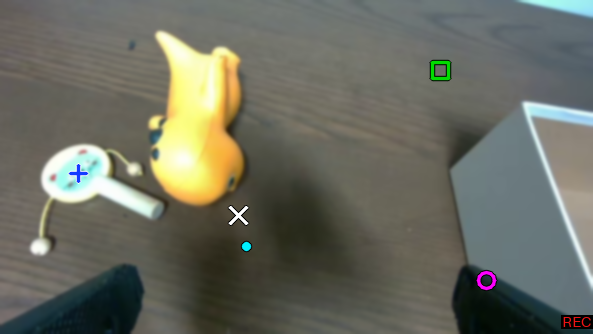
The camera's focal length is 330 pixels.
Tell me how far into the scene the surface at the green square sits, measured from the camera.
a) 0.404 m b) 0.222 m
a
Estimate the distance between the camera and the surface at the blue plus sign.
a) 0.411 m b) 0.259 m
b
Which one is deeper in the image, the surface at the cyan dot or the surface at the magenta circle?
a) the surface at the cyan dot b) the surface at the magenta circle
a
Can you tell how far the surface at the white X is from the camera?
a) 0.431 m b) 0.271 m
b
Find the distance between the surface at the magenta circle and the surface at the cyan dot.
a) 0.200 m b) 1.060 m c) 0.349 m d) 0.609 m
a
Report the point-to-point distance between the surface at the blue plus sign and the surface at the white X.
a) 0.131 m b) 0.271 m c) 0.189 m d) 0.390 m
a
